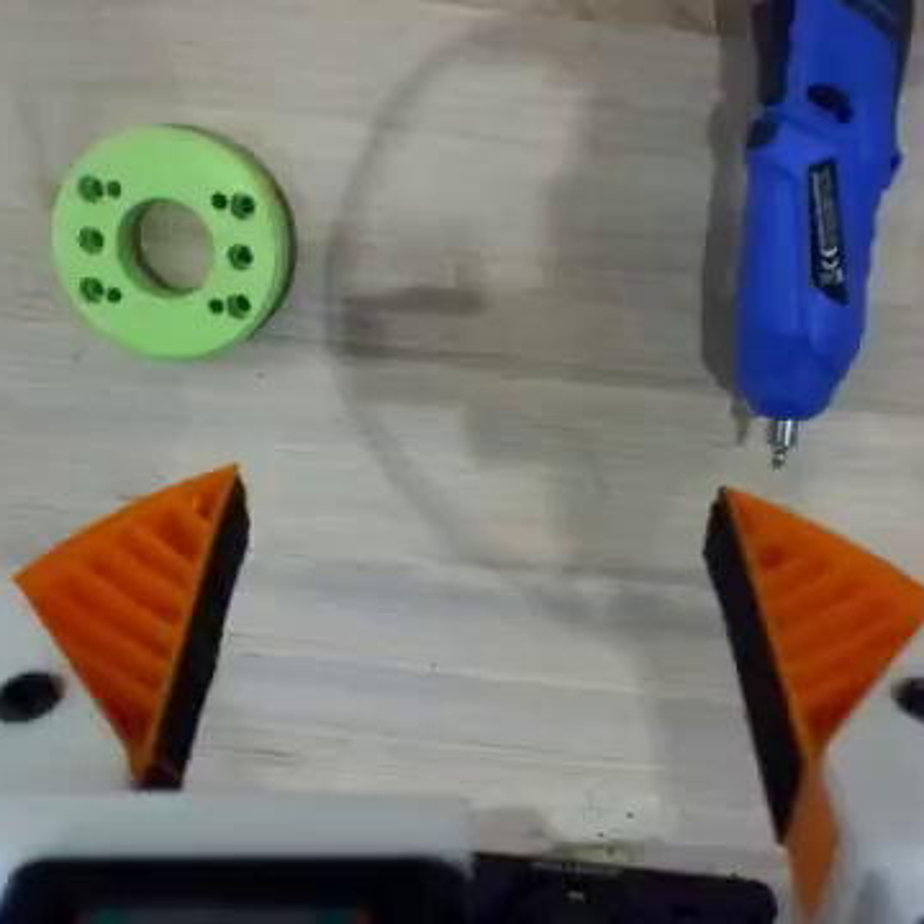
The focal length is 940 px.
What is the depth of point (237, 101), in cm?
36.3
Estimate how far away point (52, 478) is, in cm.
41.2
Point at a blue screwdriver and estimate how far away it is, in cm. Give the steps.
Pixel: (825, 152)
Edge pixels: (744, 228), (874, 236)
Apparent size = √((874 - 744)² + (236 - 228)²) = 130 px
Actual size ≈ 4.5 cm
Distance = focal length · actual size / apparent size = 940 · 4.5 / 130 = 32.5 cm
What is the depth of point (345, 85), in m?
0.360
